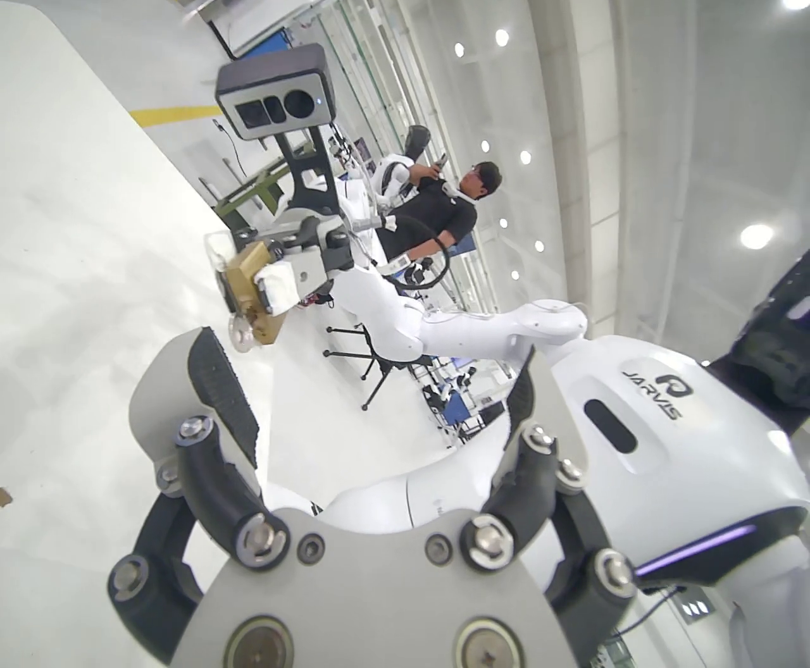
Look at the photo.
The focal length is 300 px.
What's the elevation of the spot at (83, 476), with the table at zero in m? 0.000 meters.
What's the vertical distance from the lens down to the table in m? 0.268 meters.
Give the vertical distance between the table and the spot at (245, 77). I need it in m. 0.244 meters.
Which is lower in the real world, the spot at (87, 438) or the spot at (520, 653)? The spot at (87, 438).
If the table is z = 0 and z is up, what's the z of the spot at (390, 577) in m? 0.242 meters.
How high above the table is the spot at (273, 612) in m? 0.224 meters.
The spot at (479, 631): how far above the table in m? 0.254 meters.
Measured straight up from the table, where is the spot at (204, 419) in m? 0.206 meters.
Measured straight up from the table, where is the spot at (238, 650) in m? 0.219 meters.
